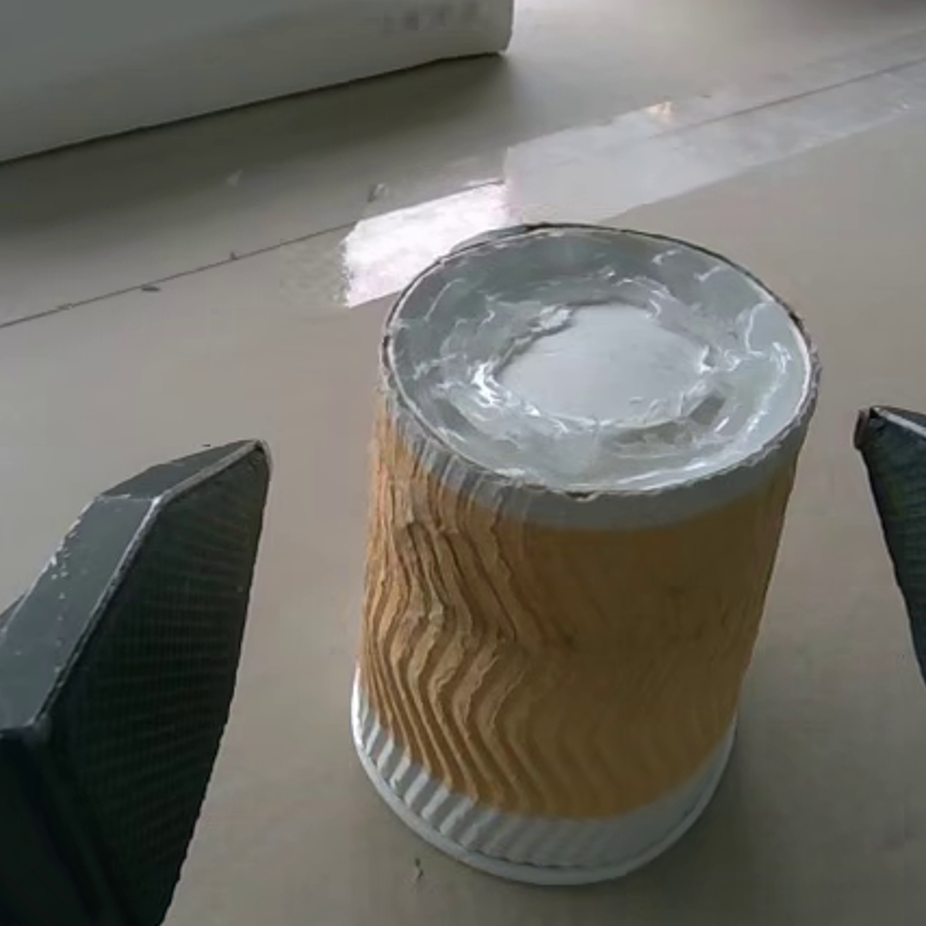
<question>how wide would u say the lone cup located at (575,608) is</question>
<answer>about 5.4 centimetres</answer>
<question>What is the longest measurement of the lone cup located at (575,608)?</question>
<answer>about 9.5 centimetres</answer>
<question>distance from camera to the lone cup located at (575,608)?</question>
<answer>about 9.9 centimetres</answer>
